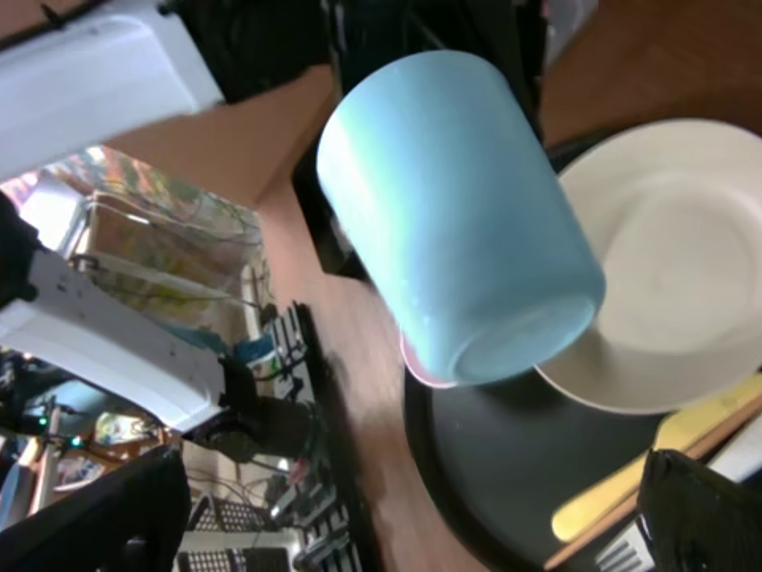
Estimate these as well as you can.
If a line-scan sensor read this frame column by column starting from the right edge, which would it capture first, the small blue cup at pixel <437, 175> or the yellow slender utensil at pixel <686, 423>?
the yellow slender utensil
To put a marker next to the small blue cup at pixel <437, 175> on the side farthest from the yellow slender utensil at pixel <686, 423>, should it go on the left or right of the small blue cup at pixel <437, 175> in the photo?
left
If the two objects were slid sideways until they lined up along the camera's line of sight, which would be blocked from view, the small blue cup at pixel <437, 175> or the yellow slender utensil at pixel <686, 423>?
the yellow slender utensil
